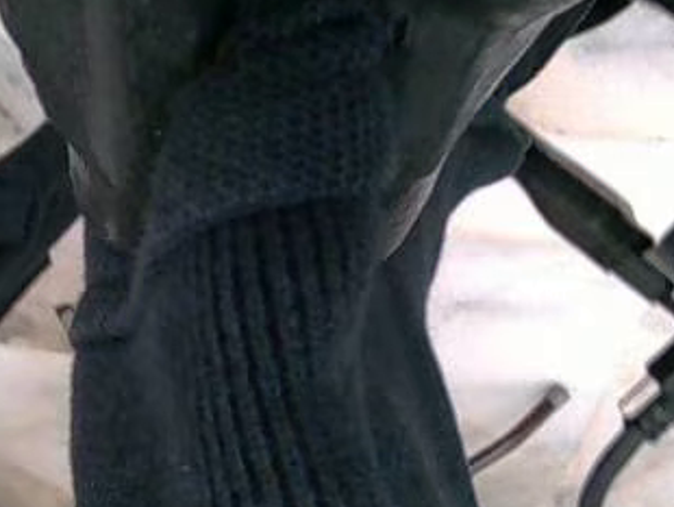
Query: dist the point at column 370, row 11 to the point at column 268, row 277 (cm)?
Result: 2.0 cm
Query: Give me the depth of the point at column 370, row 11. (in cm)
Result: The camera is 6.2 cm from the point at column 370, row 11.
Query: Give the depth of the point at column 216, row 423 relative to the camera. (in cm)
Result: It's 6.1 cm away.
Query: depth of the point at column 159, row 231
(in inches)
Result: Somewhere near 2.5 in.
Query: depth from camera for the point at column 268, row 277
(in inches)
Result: The camera is 2.3 in from the point at column 268, row 277.
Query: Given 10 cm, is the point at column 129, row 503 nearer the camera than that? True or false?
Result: true
